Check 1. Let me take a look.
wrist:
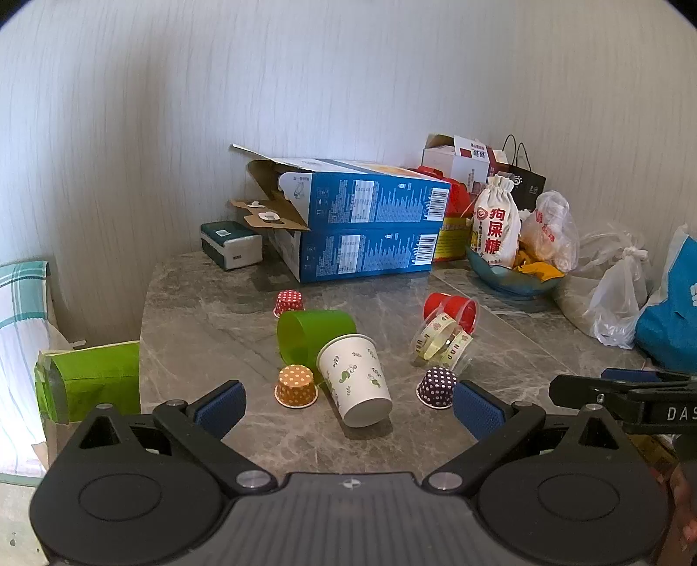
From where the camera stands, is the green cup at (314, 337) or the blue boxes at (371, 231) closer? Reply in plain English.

When the green cup at (314, 337) and the blue boxes at (371, 231) are compared by distance to the camera, the closer is the green cup.

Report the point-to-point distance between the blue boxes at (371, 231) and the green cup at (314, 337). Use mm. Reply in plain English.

A straight line from the blue boxes at (371, 231) to the green cup at (314, 337) would be 310 mm long.

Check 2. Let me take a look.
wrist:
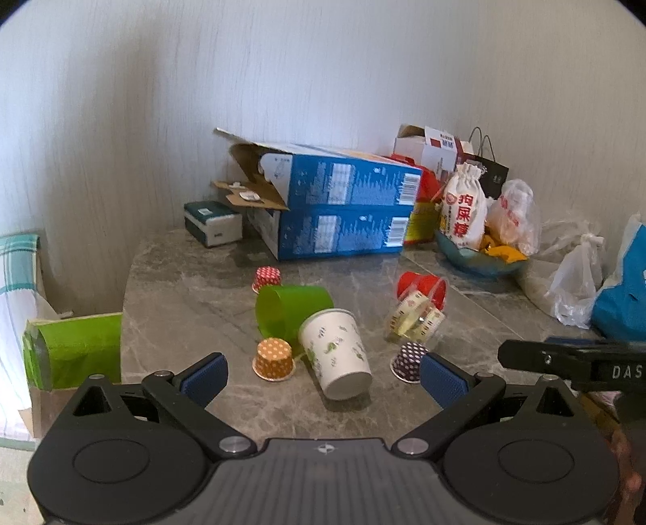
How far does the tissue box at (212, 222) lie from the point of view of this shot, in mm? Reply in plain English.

The distance between the camera and the tissue box at (212, 222) comes out to 581 mm.

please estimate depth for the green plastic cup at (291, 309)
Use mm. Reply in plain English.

The z-distance from the camera to the green plastic cup at (291, 309) is 344 mm.

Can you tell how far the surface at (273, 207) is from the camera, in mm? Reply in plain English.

The distance between the camera and the surface at (273, 207) comes out to 518 mm.

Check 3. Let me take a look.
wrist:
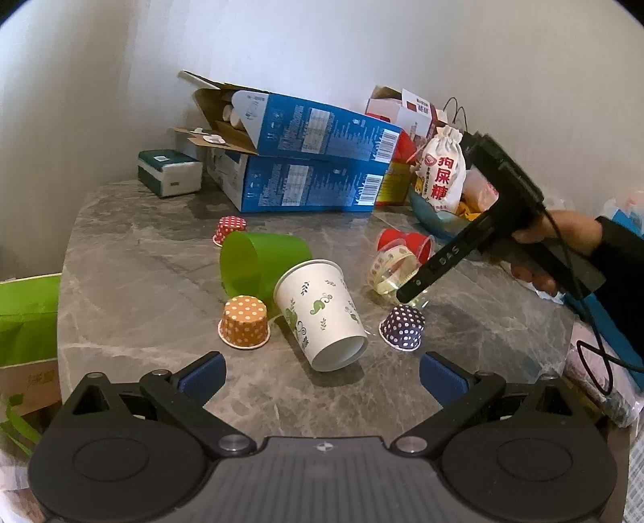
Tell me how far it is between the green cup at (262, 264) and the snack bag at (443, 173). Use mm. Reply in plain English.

The distance separating the green cup at (262, 264) and the snack bag at (443, 173) is roughly 471 mm.

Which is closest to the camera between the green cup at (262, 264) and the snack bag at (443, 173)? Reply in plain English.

Of the two, the green cup at (262, 264) and the snack bag at (443, 173), the one nearest the camera is the green cup.

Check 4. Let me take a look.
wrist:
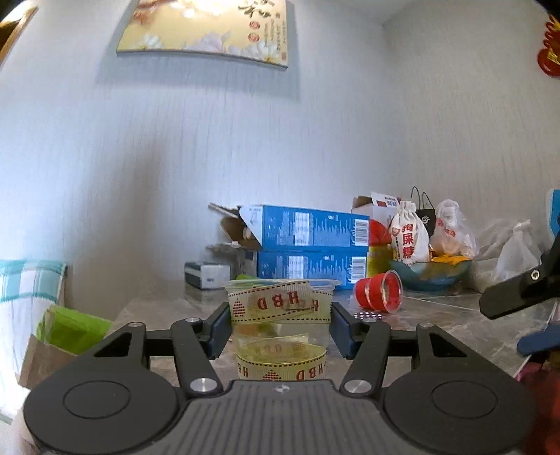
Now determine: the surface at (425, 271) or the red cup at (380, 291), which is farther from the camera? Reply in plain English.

Given the surface at (425, 271) and the red cup at (380, 291), the farther one from the lens is the surface at (425, 271).

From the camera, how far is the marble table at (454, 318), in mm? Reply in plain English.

In this image, the depth of the marble table at (454, 318) is roughly 355 mm.

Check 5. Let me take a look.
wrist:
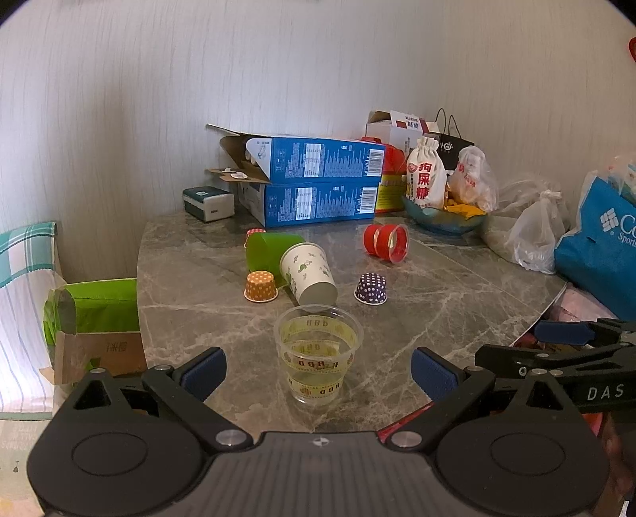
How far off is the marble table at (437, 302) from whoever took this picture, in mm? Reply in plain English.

The distance between the lens and the marble table at (437, 302) is 445 mm.

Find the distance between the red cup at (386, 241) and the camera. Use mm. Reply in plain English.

The red cup at (386, 241) appears at a camera distance of 518 mm.

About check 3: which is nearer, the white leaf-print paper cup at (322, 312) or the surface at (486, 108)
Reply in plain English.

Between the white leaf-print paper cup at (322, 312) and the surface at (486, 108), the one closer to the camera is the white leaf-print paper cup at (322, 312).

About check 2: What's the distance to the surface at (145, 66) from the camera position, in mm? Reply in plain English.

The range from the camera to the surface at (145, 66) is 449 mm.

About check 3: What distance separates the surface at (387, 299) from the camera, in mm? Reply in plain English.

The scene depth at the surface at (387, 299) is 379 mm.

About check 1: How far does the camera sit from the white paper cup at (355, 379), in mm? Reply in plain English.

Seen from the camera, the white paper cup at (355, 379) lies at a depth of 320 mm.

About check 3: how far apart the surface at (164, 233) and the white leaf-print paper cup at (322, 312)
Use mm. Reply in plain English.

Measured point to point, the surface at (164, 233) and the white leaf-print paper cup at (322, 312) are 285 mm apart.

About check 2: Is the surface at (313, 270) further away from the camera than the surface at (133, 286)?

Yes.

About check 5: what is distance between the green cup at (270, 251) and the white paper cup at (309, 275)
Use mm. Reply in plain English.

The straight-line distance between the green cup at (270, 251) and the white paper cup at (309, 275) is 83 mm.

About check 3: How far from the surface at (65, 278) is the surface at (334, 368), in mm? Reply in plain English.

The vector from the surface at (334, 368) to the surface at (65, 278) has a length of 323 mm.

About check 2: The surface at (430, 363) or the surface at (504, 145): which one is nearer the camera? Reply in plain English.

Measured from the camera, the closer of the surface at (430, 363) and the surface at (504, 145) is the surface at (430, 363).

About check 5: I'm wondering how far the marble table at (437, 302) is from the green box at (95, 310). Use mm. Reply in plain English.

Measured point to point, the green box at (95, 310) and the marble table at (437, 302) are 569 mm apart.

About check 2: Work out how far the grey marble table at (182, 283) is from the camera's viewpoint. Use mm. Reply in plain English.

Judging by eye, the grey marble table at (182, 283) is 472 mm from the camera.

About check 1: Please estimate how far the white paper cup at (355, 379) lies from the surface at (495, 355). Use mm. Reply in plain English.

The Euclidean distance from the white paper cup at (355, 379) to the surface at (495, 355) measures 265 mm.

